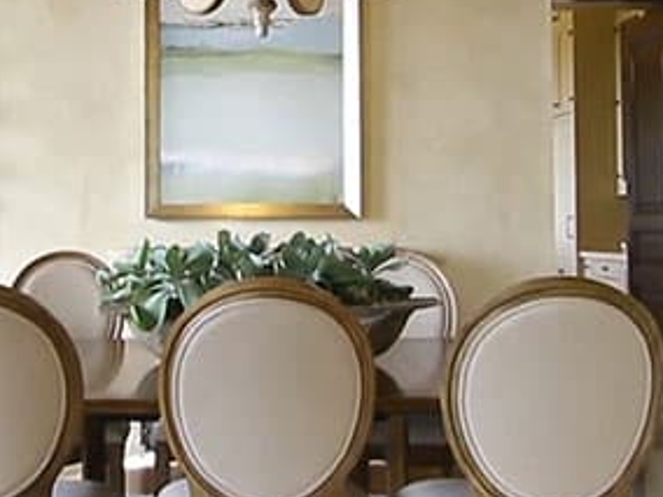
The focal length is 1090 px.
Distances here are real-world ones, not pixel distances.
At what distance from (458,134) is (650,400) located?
343 cm

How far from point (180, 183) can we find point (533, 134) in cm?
183

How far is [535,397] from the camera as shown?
232cm

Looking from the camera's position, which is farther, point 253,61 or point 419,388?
point 253,61

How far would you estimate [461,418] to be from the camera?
7.71 ft

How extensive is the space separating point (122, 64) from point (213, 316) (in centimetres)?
354

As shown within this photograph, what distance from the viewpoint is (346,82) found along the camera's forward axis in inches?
220

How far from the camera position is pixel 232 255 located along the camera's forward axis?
9.05 ft

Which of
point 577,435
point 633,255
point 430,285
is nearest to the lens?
point 577,435

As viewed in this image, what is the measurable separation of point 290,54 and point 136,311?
122 inches

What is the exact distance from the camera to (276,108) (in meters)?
5.56

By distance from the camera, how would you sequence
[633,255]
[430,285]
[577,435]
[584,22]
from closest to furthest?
[577,435] → [430,285] → [633,255] → [584,22]

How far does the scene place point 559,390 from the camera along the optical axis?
7.60 ft

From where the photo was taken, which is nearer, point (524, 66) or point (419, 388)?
point (419, 388)

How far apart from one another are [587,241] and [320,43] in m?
3.67

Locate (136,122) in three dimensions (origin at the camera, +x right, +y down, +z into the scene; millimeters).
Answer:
(-1007, -650, 5501)

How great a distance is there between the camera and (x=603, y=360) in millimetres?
2320

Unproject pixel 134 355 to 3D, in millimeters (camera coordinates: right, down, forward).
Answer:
(-614, 329, 3354)

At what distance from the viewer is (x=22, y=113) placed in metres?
5.48

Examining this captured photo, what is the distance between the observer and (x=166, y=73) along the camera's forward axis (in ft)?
18.1

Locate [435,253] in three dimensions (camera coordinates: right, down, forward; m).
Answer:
(0.52, 0.02, 5.64)

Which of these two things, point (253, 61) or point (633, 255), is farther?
point (633, 255)

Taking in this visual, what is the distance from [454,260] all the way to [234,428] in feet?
11.4
